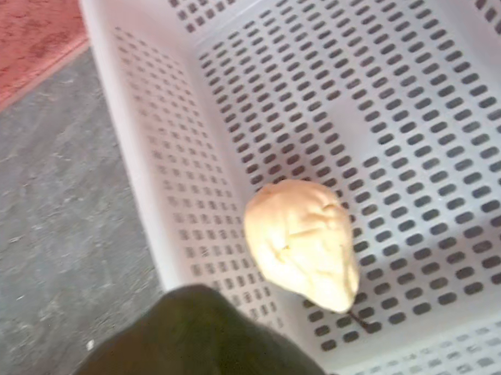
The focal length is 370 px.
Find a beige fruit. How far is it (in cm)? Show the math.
Location: (302, 243)
Opposite edges: (252, 256), (352, 240)
Size in the image = √((352 - 252)² + (256 - 240)²) = 101 px
Real size ≈ 6.0 cm
Distance from the camera = focal length · real size / size in the image = 370 · 6.0 / 101 = 22.0 cm
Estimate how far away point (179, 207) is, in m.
0.22
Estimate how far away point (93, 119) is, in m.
0.38
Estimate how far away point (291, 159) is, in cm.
28.8
